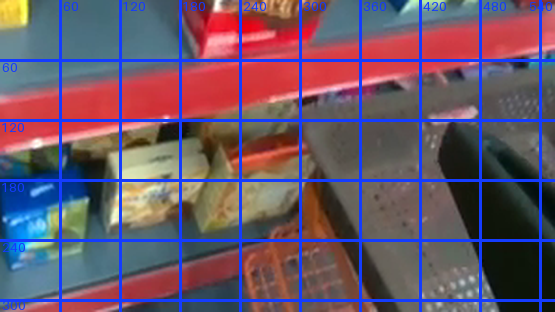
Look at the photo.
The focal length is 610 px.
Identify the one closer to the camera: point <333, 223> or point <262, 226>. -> Point <333, 223>
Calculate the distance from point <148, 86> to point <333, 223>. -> Around 0.209 m
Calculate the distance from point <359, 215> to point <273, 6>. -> Around 0.176 m
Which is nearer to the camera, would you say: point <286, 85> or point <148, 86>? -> Point <148, 86>
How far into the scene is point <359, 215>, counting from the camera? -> Around 0.497 m
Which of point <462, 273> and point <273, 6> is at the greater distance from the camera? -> Point <462, 273>
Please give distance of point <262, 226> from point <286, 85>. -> Around 0.428 m
